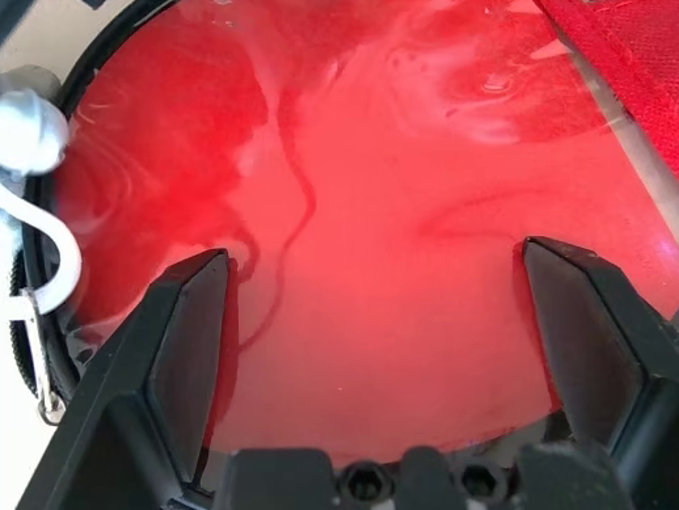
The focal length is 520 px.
Please compute the straight-line distance between the spot at (614, 243) and the paddle located at (391, 190). A rough figure will do. Spell it out. -> two inches
Estimate the distance between the camera and the paddle located at (391, 190). A rough figure will do. Spell it out. -> six inches
Checking: how far is the spot at (463, 167) from the spot at (43, 376)? A rough figure will do. Spell it out. -> five inches
From where this photo was taken, how far away is the spot at (523, 130)? A rough figure will do. Spell it out. -> six inches
How far back from the lens is the spot at (614, 243)? A rough figure will do. Spell it out. -> five inches
what is distance of the spot at (463, 167) to the camera
A rough figure will do. Spell it out. -> six inches
camera to the spot at (383, 19) distance pls
A rough figure will do. Spell it out. -> six inches
